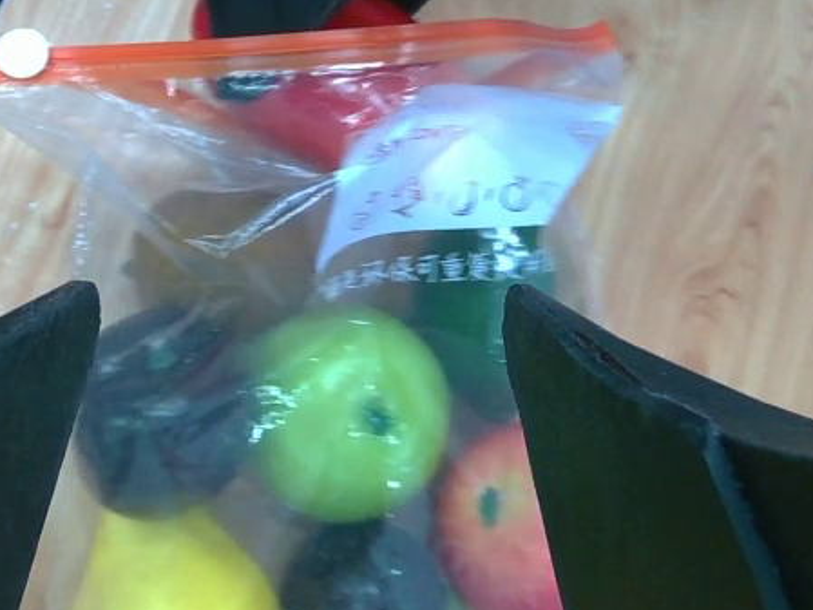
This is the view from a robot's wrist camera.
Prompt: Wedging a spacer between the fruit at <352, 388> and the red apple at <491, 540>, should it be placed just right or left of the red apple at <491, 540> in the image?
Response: left

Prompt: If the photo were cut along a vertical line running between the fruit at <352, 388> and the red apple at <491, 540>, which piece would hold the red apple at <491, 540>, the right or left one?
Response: right

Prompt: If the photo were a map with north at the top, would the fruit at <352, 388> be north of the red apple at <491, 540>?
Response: yes

